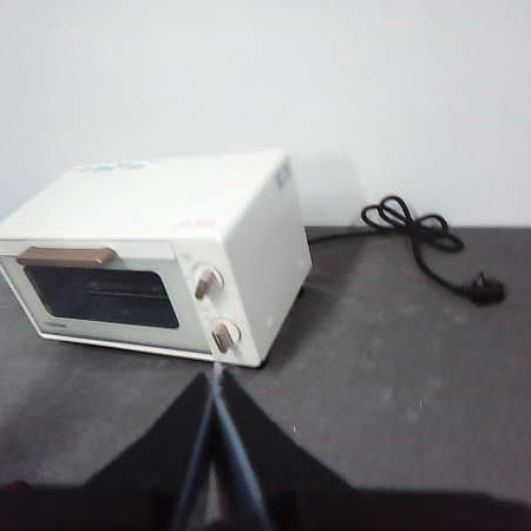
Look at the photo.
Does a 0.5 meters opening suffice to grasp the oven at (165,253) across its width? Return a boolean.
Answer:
true
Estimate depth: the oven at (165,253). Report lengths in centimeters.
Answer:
The depth is 56.5 centimeters.
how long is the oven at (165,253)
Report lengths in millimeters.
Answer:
That's around 417 millimeters.
